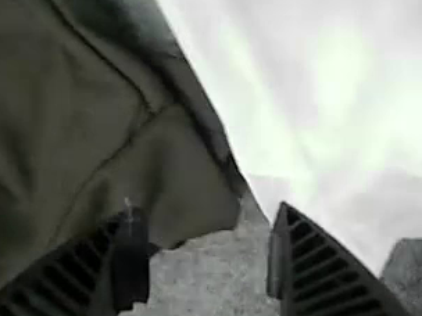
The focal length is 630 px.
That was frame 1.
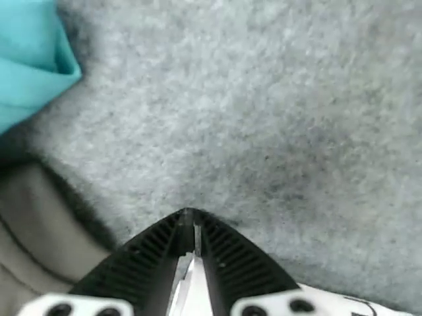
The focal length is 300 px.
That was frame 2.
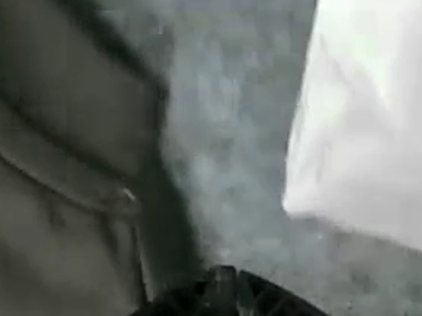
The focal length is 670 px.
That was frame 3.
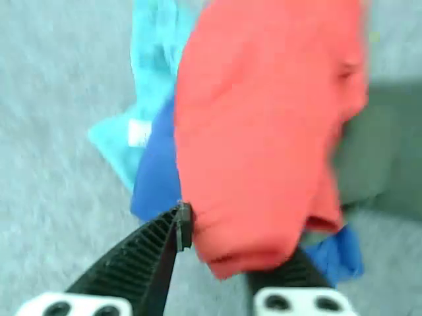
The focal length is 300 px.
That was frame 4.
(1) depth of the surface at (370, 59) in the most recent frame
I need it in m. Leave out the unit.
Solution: 0.248
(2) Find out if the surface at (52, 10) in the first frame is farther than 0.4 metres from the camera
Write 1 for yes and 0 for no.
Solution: 0
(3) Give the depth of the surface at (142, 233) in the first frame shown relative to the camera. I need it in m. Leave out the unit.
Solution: 0.122
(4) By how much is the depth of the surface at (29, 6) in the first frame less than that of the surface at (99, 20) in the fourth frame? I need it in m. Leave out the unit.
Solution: 0.090
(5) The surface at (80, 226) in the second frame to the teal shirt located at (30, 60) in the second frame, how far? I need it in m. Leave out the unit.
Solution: 0.061
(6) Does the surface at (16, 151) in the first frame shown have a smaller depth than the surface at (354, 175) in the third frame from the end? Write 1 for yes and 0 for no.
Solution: 0
